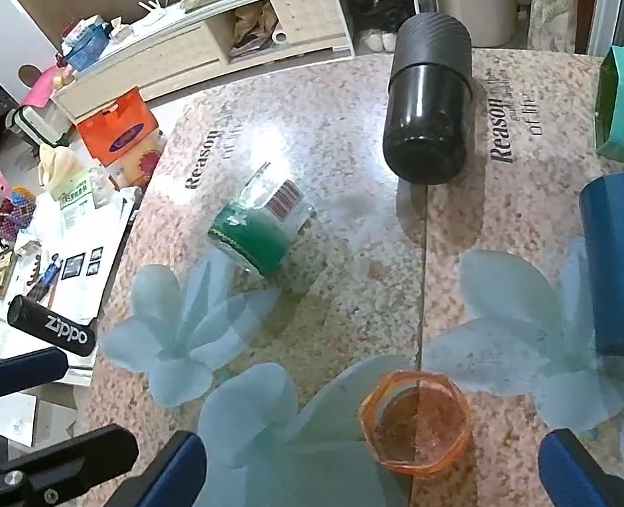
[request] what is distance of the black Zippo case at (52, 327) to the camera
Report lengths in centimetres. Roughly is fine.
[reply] It's roughly 70 cm from the lens.
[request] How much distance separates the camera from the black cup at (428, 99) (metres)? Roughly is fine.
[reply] The black cup at (428, 99) sits about 0.30 m away.
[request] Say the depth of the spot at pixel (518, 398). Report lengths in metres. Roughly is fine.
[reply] Roughly 0.24 m.
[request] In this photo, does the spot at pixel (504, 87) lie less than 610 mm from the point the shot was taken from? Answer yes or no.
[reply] yes
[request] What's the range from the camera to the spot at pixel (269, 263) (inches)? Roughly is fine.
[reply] It's roughly 13 in from the lens.
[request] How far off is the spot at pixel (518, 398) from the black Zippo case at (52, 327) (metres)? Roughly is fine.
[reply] I'd say 0.81 m.
